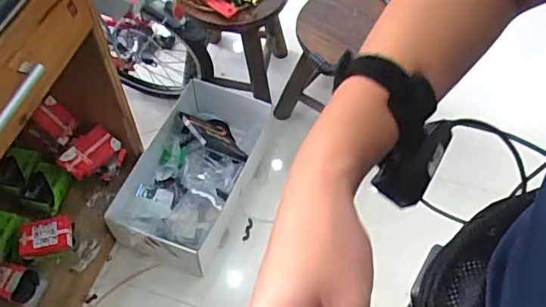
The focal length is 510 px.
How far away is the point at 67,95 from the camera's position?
1.159 meters

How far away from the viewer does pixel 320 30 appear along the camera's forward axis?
1.347 meters

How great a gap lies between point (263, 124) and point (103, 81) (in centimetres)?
52.2

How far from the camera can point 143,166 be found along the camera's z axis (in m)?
1.436

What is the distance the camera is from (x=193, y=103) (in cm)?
154.1

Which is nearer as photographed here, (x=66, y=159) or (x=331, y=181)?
(x=331, y=181)

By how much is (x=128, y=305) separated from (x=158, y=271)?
0.117m

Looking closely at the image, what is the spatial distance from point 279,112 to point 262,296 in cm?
143.2

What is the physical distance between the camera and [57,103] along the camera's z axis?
1272 mm

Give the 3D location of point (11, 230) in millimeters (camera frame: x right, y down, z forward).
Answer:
(-648, 190, 1274)

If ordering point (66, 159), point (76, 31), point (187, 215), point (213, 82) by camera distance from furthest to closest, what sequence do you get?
point (213, 82) > point (187, 215) > point (66, 159) > point (76, 31)

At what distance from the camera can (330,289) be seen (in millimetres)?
273

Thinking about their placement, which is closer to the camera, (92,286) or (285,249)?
(285,249)

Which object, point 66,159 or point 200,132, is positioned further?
point 200,132

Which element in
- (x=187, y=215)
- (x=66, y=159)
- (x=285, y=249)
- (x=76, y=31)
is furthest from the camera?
(x=187, y=215)

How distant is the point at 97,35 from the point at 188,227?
0.575 meters

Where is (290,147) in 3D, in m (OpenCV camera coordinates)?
(0.055, -0.020, 1.587)

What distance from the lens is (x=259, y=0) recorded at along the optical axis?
56.28 inches

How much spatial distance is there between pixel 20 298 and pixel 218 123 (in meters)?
0.729

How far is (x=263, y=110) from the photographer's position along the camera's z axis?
1.531 m

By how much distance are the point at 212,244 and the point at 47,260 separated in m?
0.419

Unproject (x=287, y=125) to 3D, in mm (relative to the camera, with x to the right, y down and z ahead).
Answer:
(45, -84, 1559)

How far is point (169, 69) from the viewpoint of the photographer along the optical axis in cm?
154.8
